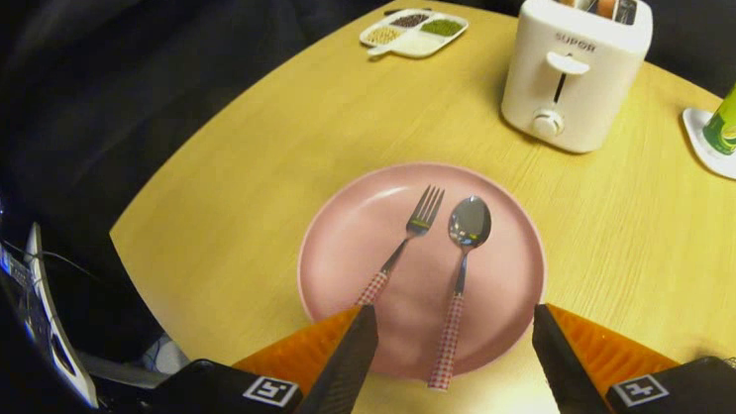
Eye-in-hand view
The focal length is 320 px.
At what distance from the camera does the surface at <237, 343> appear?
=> Maybe 27.2 centimeters.
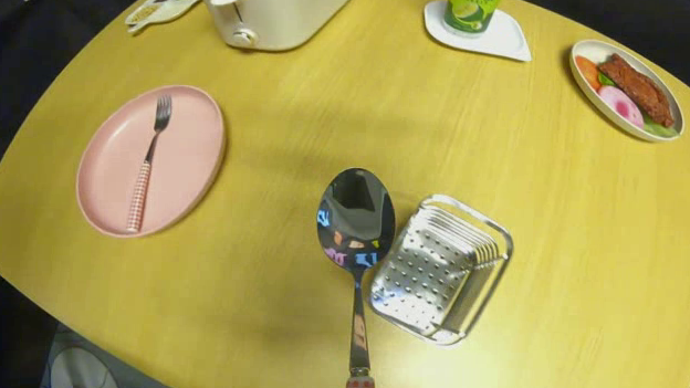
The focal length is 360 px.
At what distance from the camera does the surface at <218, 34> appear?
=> Maybe 49.3 centimeters.
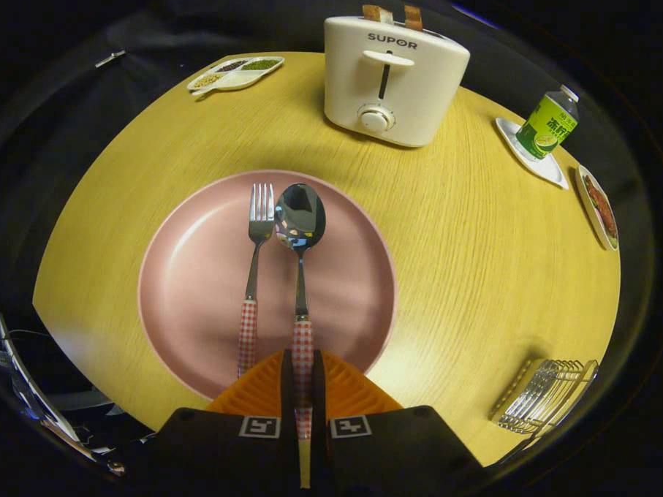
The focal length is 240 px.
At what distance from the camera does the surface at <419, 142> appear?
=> Maybe 22.4 centimeters.
